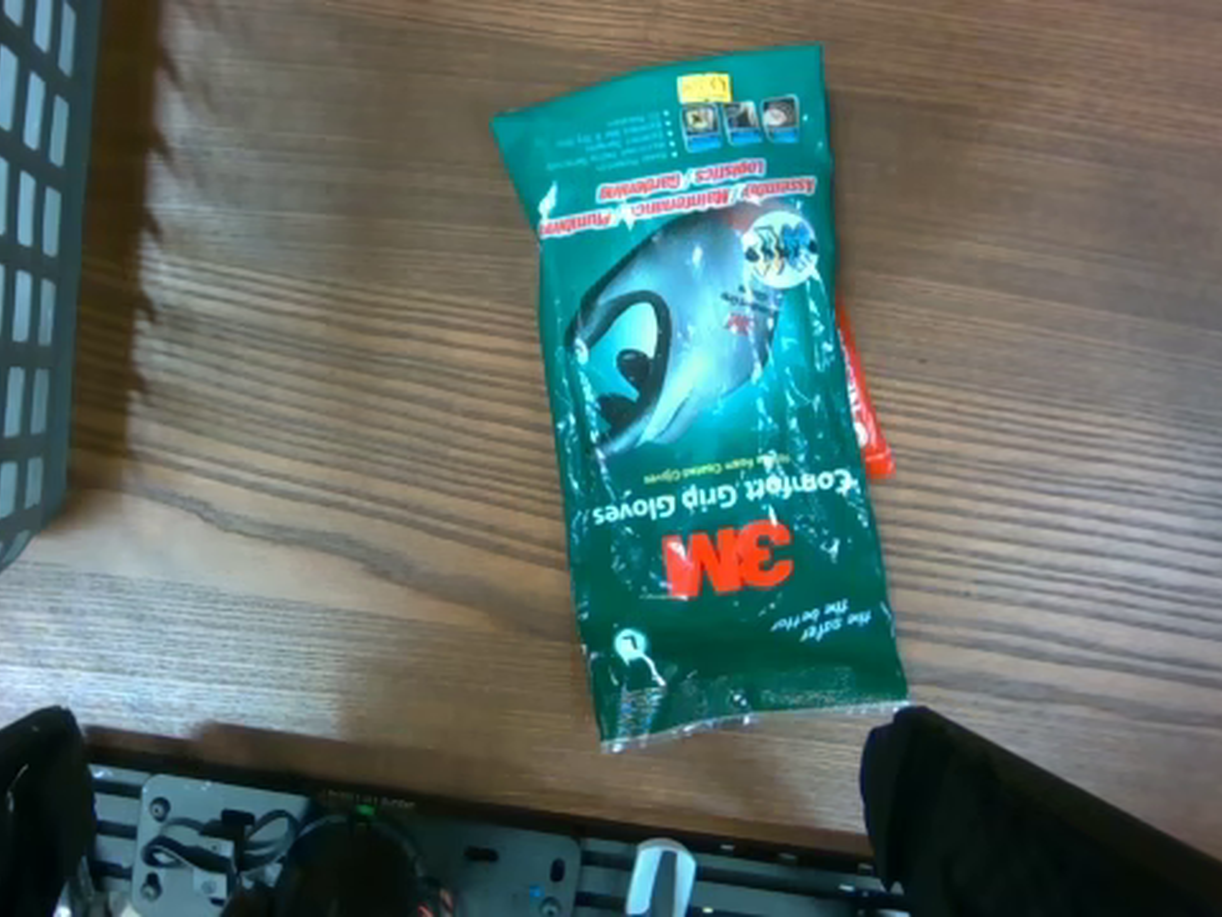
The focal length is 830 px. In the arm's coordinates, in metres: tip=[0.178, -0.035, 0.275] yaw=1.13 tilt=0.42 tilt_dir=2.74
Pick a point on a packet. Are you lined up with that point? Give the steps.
Packet: at (668, 164)
Spot straight below the gripper: (501, 507)
Error right in the image ~ 0.068 m
Error up in the image ~ 0.146 m
Image right, in the arm's axes = (cos(yaw), sin(yaw)) = (cos(1.13), sin(1.13)) = (0.427, 0.904)
Image up, in the arm's axes = (-sin(yaw), cos(yaw)) = (-0.904, 0.427)
Move = error right * image right + error up * image up = 0.068 * (0.427, 0.904) + 0.146 * (-0.904, 0.427) = (-0.103, 0.124) m
Goal = tip + move = (0.178, -0.035) + (-0.103, 0.124) = (0.075, 0.089) m
Distance to move = sqrt((-0.103)**2 + 0.124**2) = 0.161 m
Lined up (within 0.02 m)? 0.161 >= 0.02, so no
